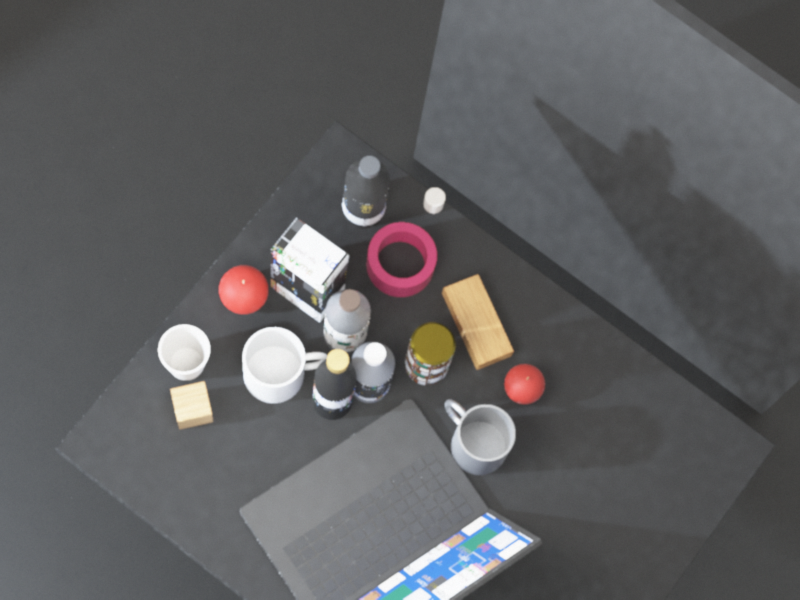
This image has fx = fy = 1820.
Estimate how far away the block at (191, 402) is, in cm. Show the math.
Physical size ~ 6.1 cm
Edge pixels: (187, 385), (196, 425)
Size in pixels = sqrt((196 - 187)**2 + (425 - 385)**2) = 41 px
Depth = focal length * physical size / size in pixels = 1820 * 6.1 / 41 = 270.8 cm
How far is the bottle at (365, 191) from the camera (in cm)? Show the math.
Physical size ~ 6.5 cm
Edge pixels: (344, 189), (387, 194)
Size in pixels = sqrt((387 - 344)**2 + (194 - 189)**2) = 43 px
Depth = focal length * physical size / size in pixels = 1820 * 6.5 / 43 = 275.1 cm
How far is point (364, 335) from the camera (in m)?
2.72
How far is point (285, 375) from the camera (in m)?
2.75
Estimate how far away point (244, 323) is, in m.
2.77
